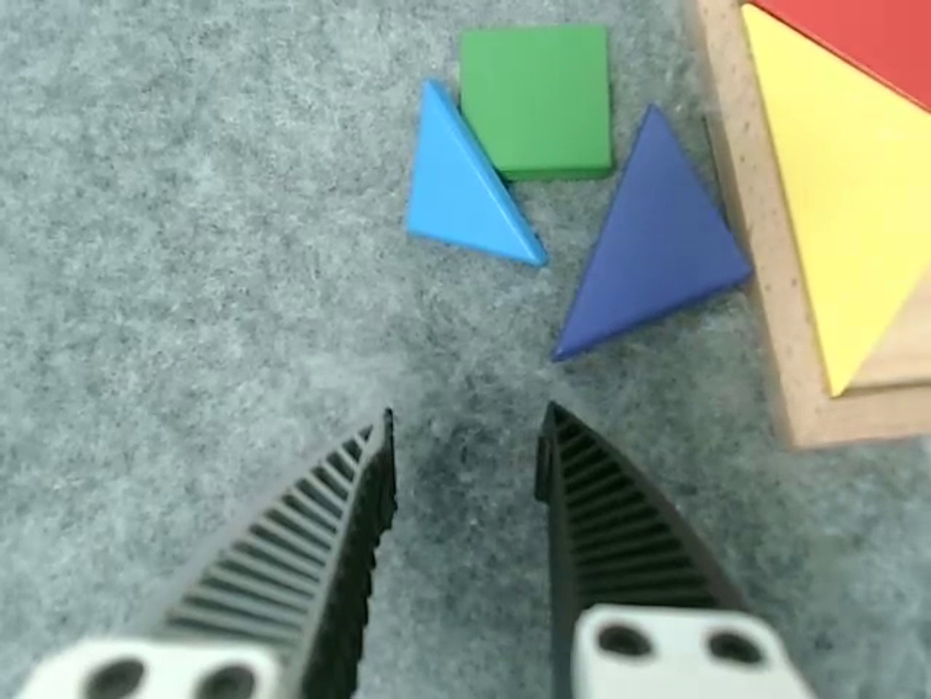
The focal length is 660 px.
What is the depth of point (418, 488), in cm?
14.7
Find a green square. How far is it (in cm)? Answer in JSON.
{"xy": [537, 99], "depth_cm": 15.8}
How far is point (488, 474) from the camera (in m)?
0.146
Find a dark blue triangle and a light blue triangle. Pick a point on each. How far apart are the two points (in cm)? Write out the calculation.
Dark blue triangle: at (653, 241), depth ≈ 14.9 cm
Light blue triangle: at (463, 191), depth ≈ 15.0 cm
Difference across the image ≈ 4.5 cm
Depth difference = 15.0 − 14.9 = 0.1 cm
Total distance = √(difference across the image² + depth difference²) = √(4.5² + 0.1²) = 4.5 cm
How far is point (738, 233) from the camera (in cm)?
15.3
